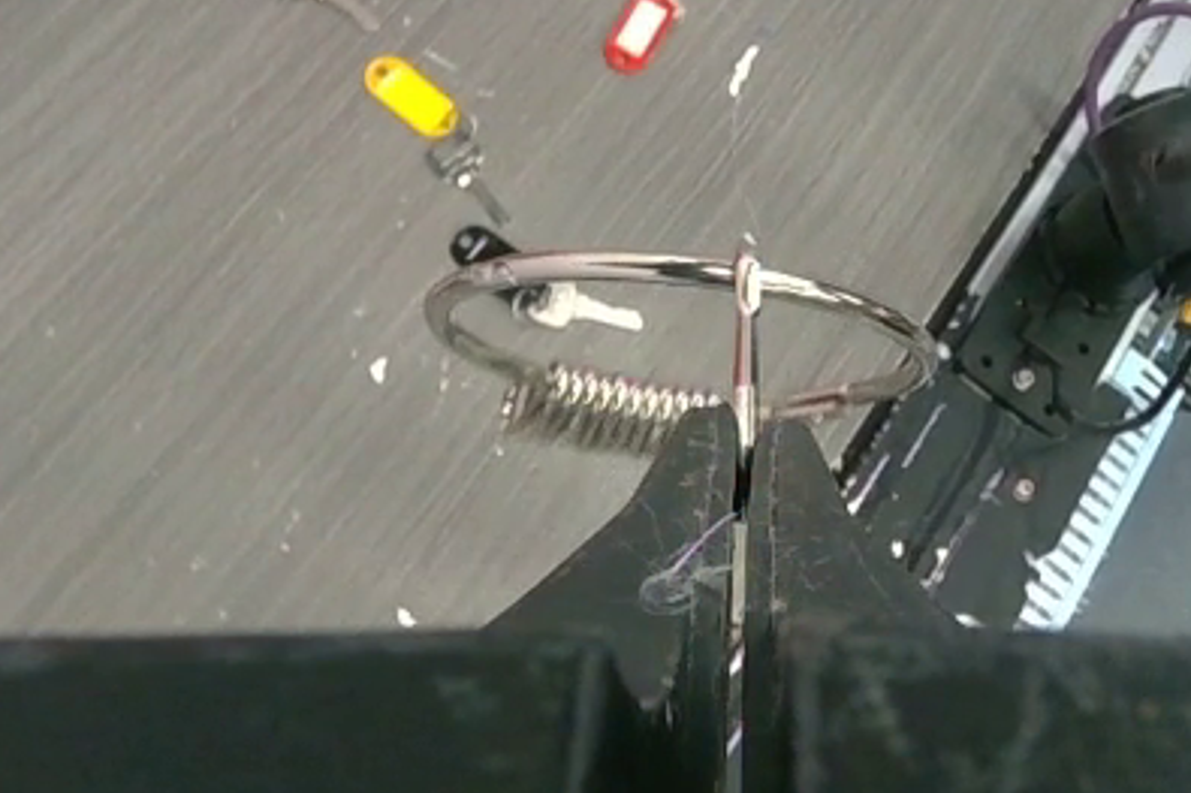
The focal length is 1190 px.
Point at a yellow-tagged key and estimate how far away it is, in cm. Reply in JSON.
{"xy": [432, 116], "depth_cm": 55.1}
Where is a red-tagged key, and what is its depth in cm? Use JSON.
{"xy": [652, 10], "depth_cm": 59.7}
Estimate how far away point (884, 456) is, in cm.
56.9
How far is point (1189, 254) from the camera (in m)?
0.51
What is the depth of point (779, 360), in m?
0.57
